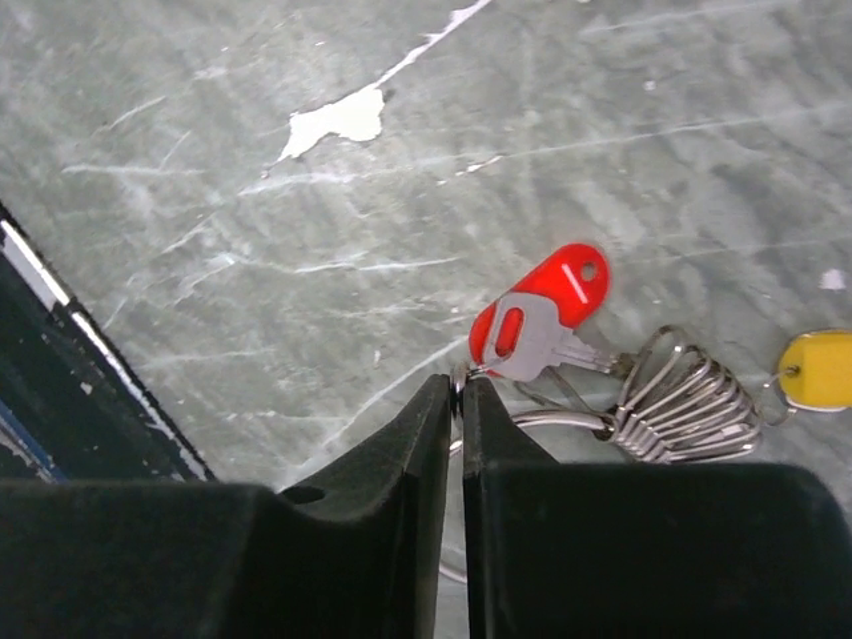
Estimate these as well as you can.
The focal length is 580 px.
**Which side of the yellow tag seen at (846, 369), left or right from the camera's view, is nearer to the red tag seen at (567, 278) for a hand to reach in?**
left

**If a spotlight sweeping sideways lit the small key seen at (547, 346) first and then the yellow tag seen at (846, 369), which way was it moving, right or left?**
right

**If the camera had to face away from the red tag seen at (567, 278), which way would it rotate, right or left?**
left

